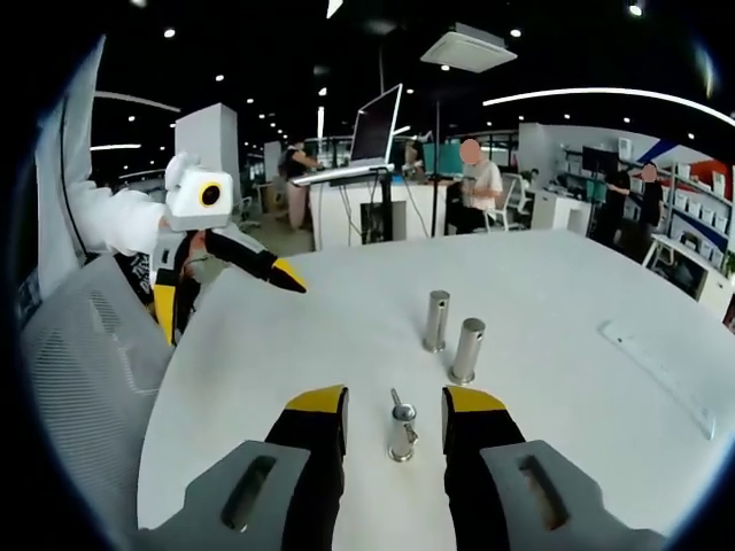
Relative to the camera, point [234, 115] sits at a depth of 130.4 in.
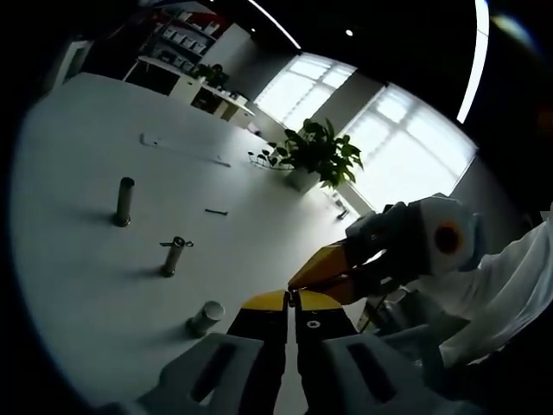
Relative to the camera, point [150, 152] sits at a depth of 12.1 in.
